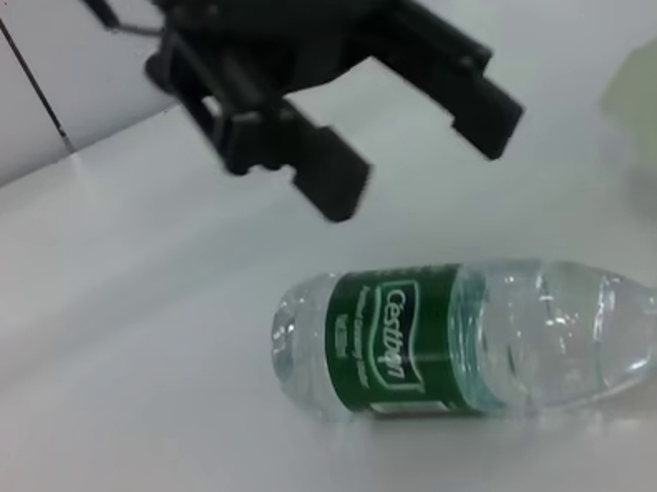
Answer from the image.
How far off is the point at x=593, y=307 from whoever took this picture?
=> 376 mm
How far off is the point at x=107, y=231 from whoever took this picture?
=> 704 mm
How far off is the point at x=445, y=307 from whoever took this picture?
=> 389 mm
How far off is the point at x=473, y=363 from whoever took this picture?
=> 381 mm
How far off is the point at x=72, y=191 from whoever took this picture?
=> 791 mm
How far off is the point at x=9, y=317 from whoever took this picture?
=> 646 mm
